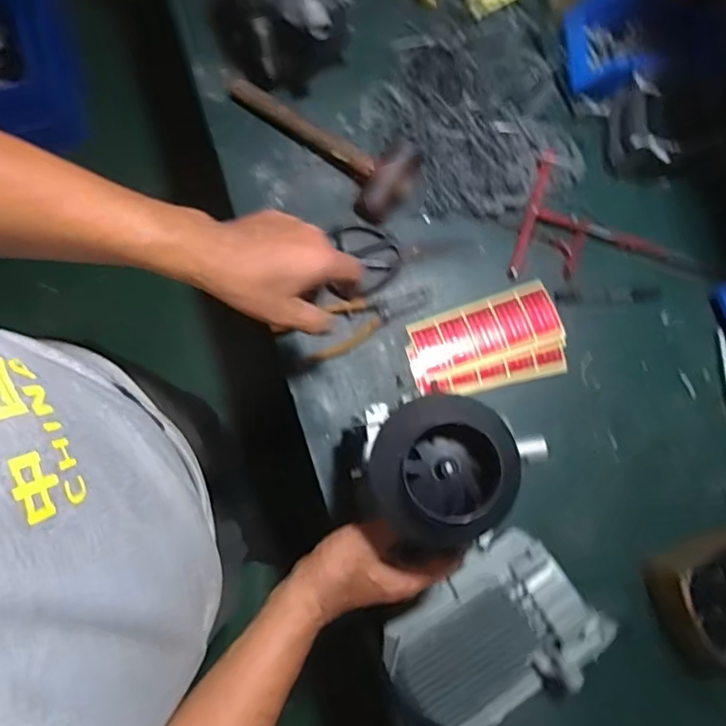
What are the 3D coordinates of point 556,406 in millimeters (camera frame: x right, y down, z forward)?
(253, 56, 749)

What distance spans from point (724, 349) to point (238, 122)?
715mm

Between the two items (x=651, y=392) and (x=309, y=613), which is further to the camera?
(x=651, y=392)

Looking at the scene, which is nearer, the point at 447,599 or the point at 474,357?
the point at 447,599

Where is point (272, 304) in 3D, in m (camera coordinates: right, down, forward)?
(-0.071, -0.047, 0.452)

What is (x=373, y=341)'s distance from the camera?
738mm

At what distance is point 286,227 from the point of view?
46.1 cm

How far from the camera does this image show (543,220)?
2.484ft

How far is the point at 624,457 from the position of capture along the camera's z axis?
73.5 cm

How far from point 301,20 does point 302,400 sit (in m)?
0.440

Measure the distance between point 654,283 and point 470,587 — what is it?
1.509ft

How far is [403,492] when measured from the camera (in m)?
0.398

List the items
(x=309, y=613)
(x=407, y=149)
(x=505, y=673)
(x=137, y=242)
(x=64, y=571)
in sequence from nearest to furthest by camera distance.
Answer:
(x=64, y=571) < (x=137, y=242) < (x=309, y=613) < (x=505, y=673) < (x=407, y=149)

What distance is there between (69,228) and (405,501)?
285 mm

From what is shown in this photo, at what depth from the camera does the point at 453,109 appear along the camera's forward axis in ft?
2.499

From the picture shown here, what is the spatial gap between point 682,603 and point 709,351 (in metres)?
0.319

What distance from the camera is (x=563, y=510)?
0.742 metres

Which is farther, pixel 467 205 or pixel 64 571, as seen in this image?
pixel 467 205

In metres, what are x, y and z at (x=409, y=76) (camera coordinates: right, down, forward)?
(0.063, -0.384, 0.762)

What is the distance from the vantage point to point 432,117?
0.759m

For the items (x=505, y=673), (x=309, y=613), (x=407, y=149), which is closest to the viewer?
(x=309, y=613)

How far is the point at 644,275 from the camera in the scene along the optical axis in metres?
0.756

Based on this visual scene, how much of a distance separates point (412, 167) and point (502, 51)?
0.594 ft
